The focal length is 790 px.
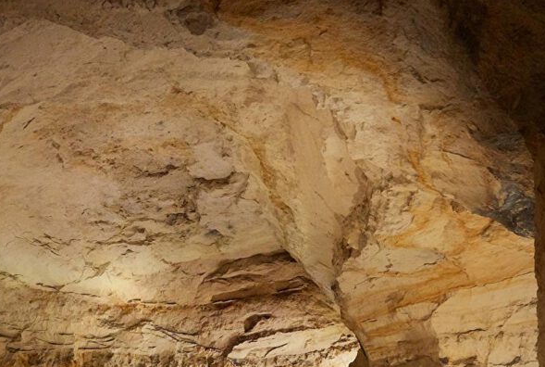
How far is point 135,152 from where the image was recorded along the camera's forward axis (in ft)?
17.1

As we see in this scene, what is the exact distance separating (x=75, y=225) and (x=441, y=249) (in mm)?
2672

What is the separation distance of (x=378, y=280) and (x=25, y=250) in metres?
2.70

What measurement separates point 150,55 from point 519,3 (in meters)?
1.75

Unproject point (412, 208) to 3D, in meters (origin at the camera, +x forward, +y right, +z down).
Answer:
(4.82, 0.81, 0.16)

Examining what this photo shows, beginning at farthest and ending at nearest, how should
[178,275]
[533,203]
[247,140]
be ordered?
[178,275], [247,140], [533,203]

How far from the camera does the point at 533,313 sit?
221 inches

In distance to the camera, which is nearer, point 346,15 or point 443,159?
point 346,15

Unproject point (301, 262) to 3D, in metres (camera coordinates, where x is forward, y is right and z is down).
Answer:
(6.19, 0.22, 0.61)

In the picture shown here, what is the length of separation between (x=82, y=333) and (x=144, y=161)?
8.37 ft

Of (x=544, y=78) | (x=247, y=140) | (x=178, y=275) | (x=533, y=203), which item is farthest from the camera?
(x=178, y=275)

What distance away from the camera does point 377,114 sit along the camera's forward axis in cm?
406

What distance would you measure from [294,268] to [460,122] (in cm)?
321

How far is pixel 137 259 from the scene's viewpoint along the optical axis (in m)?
6.50

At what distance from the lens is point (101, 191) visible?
560 centimetres

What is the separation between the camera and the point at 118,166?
5.34m

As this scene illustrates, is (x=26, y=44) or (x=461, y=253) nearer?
(x=26, y=44)

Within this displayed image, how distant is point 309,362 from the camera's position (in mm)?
8270

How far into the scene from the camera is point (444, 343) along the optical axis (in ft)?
18.8

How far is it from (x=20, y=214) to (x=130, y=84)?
1811 millimetres

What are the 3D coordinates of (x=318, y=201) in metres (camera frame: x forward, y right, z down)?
(5.13, 0.29, 0.12)

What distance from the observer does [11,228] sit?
5713 mm

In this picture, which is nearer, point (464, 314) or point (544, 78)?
point (544, 78)
